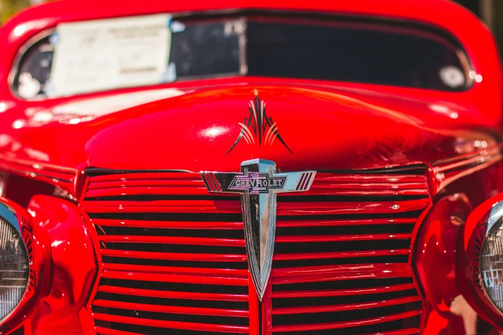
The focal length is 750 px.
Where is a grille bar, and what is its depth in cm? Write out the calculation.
Pixel: (164, 206)
Edges: (84, 206), (239, 206)
Span in pixels = 239 − 84 = 155 px
True span ≈ 26.1 cm
Distance from the camera = focal length × true span ÷ span in pixels = 750 × 26.1 ÷ 155 = 126.3 cm
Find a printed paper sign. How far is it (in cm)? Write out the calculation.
Pixel: (110, 54)
Edges: (51, 70), (169, 40)
Span in pixels = √((169 − 51)² + (70 − 40)²) = 122 px
True span ≈ 29.3 cm
Distance from the camera = focal length × true span ÷ span in pixels = 750 × 29.3 ÷ 122 = 180.1 cm
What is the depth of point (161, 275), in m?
1.275
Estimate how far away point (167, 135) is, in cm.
127.5
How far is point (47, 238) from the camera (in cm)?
129.4
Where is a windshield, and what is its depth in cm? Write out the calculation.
Pixel: (254, 54)
Edges: (19, 61), (459, 51)
Span in pixels = √((459 − 19)² + (61 − 51)²) = 440 px
True span ≈ 107.8 cm
Distance from the camera = focal length × true span ÷ span in pixels = 750 × 107.8 ÷ 440 = 183.8 cm
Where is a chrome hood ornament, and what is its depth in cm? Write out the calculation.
Pixel: (259, 208)
Edges: (257, 159), (261, 299)
Span in pixels = √((261 − 257)² + (299 − 159)²) = 140 px
True span ≈ 22.7 cm
Distance from the camera = focal length × true span ÷ span in pixels = 750 × 22.7 ÷ 140 = 121.6 cm
